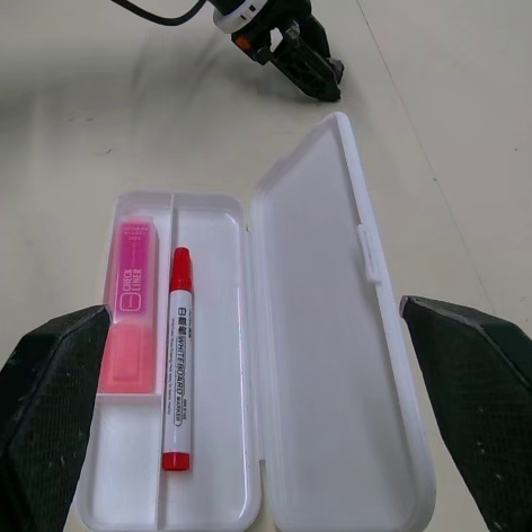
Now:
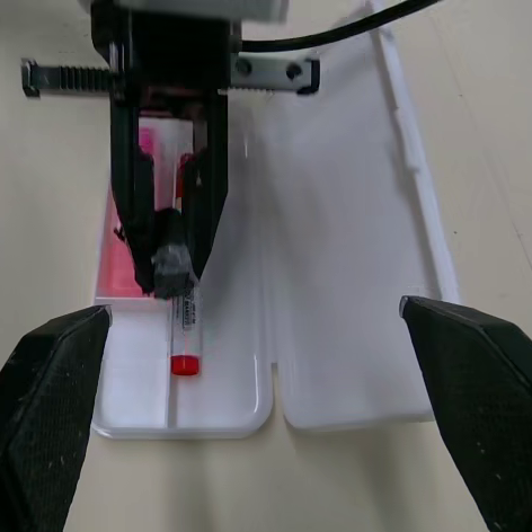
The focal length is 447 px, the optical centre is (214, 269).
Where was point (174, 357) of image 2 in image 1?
[165, 454]
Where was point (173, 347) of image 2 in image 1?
[164, 443]
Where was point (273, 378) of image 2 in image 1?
[261, 476]
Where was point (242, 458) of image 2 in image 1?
out of view
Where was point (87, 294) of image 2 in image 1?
hidden
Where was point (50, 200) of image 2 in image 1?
[53, 293]
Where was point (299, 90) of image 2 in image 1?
moved
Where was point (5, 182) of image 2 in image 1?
[11, 274]
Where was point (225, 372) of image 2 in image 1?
[215, 470]
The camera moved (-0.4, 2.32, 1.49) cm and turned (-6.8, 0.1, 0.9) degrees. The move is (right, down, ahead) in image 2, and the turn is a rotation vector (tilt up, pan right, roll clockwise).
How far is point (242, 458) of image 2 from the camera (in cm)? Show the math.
In image 1: out of view, so can't triangulate
Depth ≈ 20.2 cm
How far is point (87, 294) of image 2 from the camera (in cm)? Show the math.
In image 1: hidden, so can't triangulate
Depth ≈ 22.5 cm
